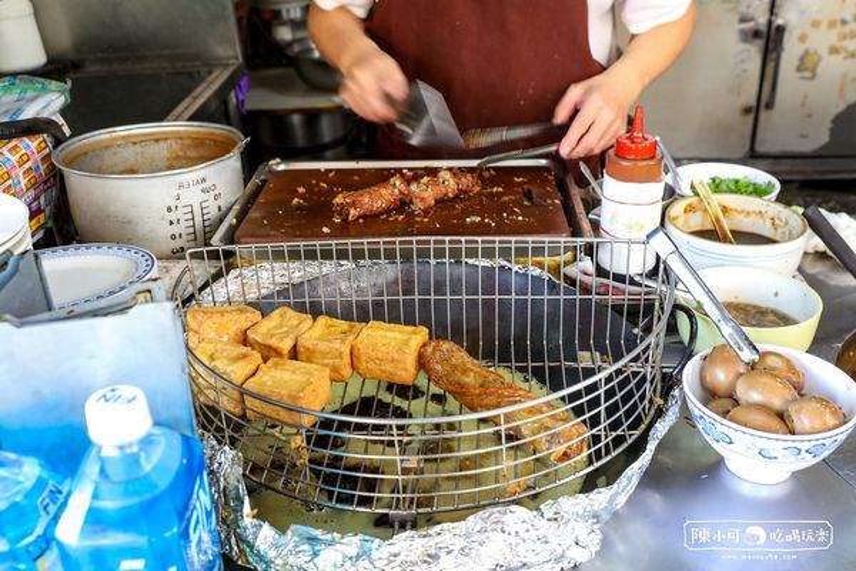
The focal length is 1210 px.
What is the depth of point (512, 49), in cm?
179.6
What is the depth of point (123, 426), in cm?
92.3
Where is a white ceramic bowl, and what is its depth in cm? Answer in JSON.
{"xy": [739, 221], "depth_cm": 150.0}
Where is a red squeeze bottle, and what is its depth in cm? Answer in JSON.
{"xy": [631, 200], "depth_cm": 139.2}
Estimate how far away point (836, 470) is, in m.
1.225
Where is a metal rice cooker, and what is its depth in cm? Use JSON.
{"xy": [153, 183], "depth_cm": 146.4}
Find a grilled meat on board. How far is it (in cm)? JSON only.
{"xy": [405, 193], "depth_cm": 158.6}
